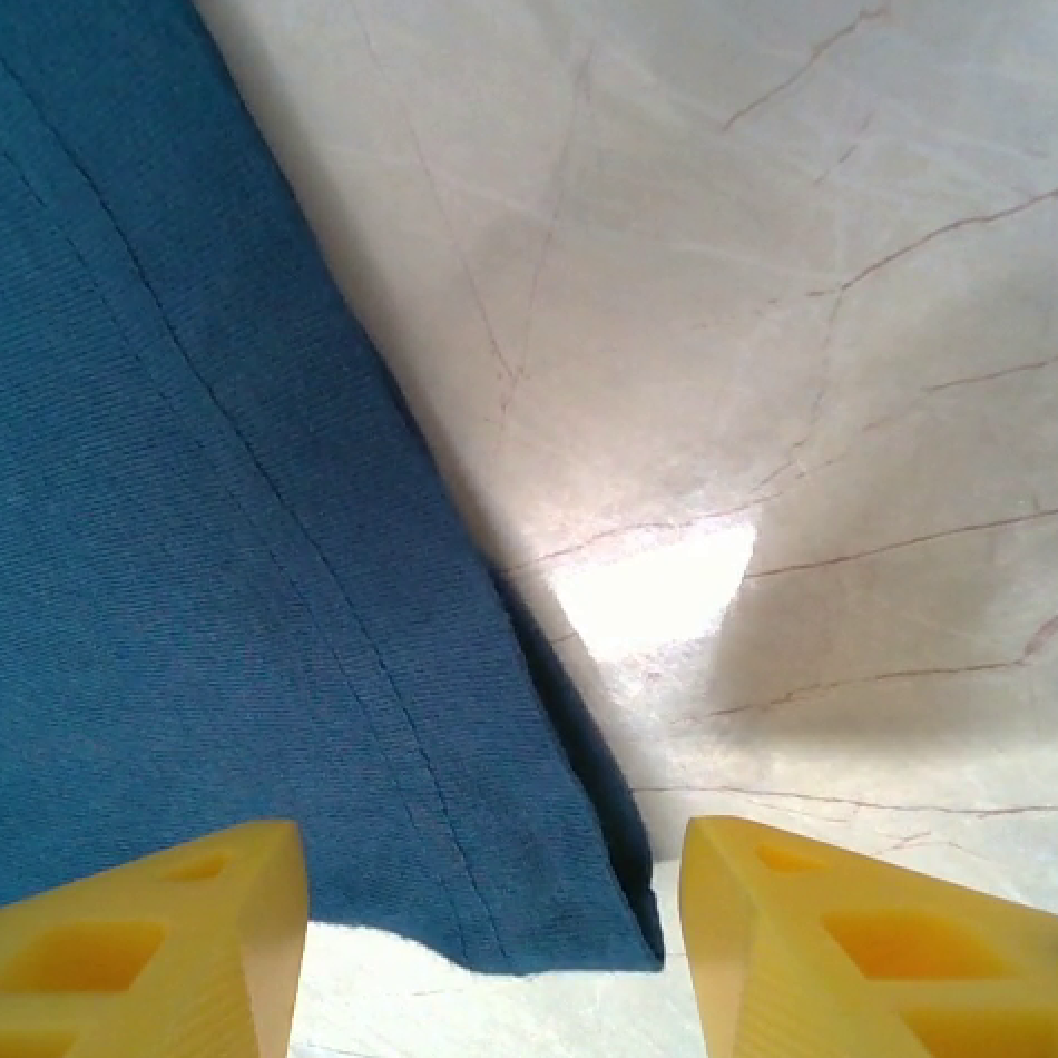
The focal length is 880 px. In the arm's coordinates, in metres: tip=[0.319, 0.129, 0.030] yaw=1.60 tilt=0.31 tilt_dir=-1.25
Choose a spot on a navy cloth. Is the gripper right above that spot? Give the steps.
Navy cloth: at (132, 584)
Going straight down, the gripper lands at: (522, 769)
Error right in the picture ≈ -0.046 m
Error up in the picture ≈ 0.020 m
Picture right, in the arm's axes = (cos(yaw), sin(yaw)) = (cos(1.60), sin(1.60)) = (-0.029, 1.000)
Picture up, in the arm's axes = (-sin(yaw), cos(yaw)) = (-1.000, -0.029)
Move = error right × picture right + error up × picture up = -0.046 × (-0.029, 1.000) + 0.020 × (-1.000, -0.029) = (-0.019, -0.047) m
New position = tip + move = (0.319, 0.129) + (-0.019, -0.047) = (0.300, 0.082) m
Length of the move = √((-0.019)² + (-0.047)²) = 0.051 m
Lined up (within 0.02 m)? 0.051 ≥ 0.02, so no
